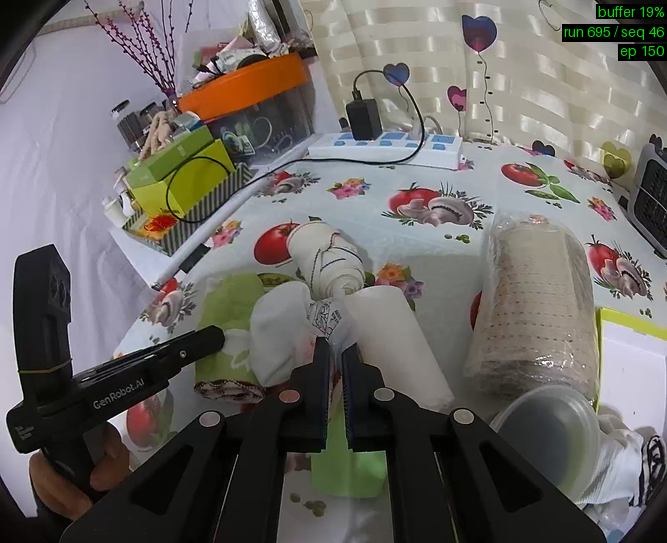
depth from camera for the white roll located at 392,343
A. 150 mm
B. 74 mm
A
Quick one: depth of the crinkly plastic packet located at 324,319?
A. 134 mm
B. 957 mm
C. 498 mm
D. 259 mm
A
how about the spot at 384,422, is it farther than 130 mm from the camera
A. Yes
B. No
B
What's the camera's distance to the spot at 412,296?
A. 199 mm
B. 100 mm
A
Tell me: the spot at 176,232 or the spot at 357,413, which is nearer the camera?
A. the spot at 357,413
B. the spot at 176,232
A
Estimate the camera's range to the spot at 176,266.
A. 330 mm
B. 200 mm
A
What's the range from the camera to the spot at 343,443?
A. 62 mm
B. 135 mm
B
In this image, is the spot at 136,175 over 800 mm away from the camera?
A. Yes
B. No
B
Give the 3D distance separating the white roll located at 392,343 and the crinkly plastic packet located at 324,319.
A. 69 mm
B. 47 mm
B
